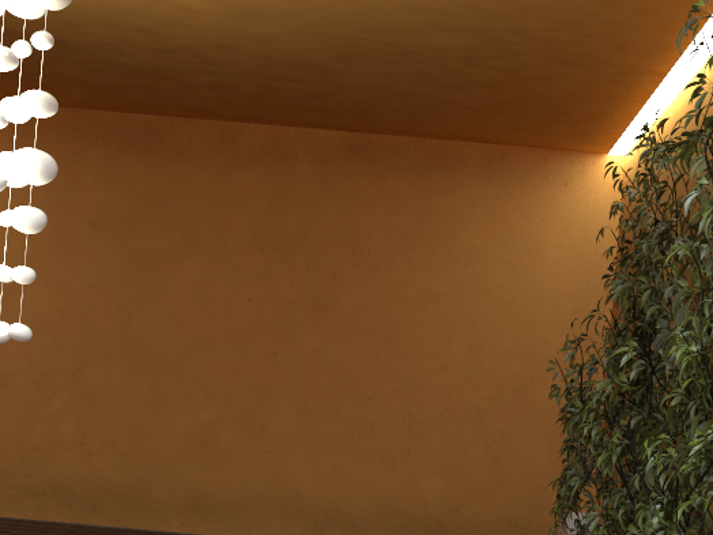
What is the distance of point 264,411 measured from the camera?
8804mm

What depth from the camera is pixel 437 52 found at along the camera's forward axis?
5961mm

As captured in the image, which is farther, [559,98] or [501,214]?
[501,214]

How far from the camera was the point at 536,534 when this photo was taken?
8558mm

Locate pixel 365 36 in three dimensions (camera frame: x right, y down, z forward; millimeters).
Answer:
(47, -1091, 5785)

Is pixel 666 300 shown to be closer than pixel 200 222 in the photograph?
Yes

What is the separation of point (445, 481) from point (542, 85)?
335 cm

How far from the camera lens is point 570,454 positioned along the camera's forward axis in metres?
4.86

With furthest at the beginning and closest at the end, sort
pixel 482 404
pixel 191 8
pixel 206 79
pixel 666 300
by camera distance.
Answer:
pixel 482 404 > pixel 206 79 > pixel 191 8 > pixel 666 300

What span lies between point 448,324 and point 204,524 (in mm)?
2286

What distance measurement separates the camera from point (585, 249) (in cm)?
862

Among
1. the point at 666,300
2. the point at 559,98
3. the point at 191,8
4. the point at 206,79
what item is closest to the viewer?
the point at 666,300

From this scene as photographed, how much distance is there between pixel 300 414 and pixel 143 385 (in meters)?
1.15

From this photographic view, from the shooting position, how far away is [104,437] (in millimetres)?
8912

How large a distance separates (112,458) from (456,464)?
8.19ft

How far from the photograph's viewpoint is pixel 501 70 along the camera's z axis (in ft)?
20.4

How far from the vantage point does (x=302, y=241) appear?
883 cm

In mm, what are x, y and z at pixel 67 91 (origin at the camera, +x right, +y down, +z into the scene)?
(-1916, -1164, 8337)

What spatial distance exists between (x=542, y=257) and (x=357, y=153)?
154cm

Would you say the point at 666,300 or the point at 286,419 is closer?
the point at 666,300

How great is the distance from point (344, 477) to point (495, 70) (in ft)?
12.0

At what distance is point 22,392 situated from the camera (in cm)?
899

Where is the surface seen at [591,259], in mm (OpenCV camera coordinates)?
(1693, -61, 8616)
